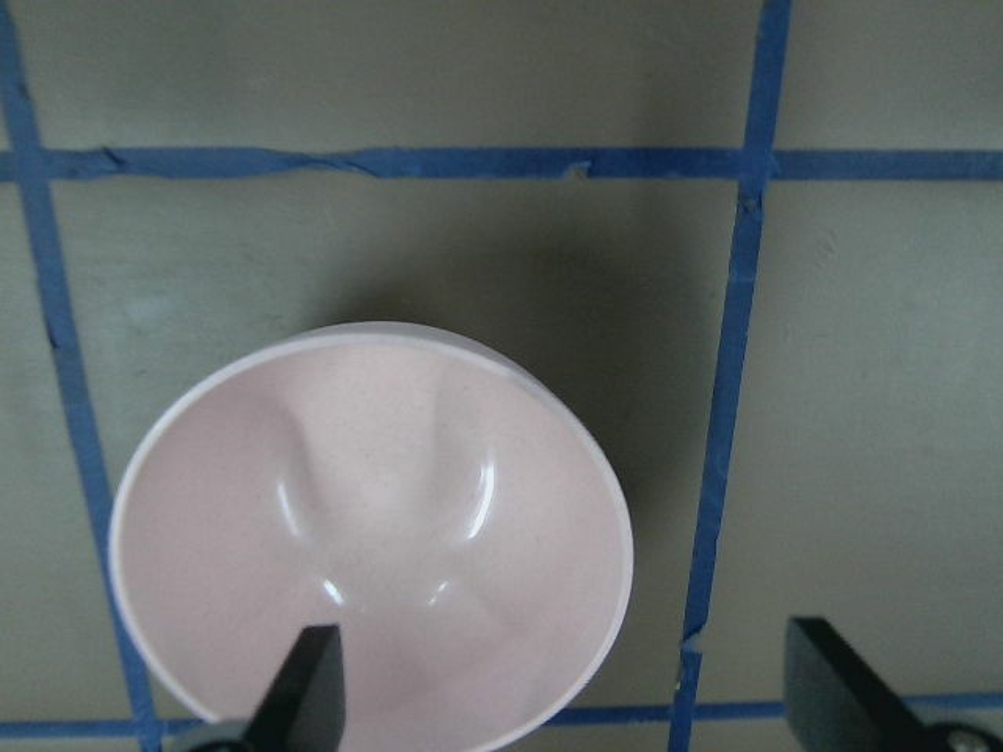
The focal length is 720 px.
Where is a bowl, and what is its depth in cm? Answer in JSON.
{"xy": [378, 478], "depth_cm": 27.1}
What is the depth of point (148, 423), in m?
0.262
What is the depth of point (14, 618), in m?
0.290
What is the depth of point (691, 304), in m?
0.253
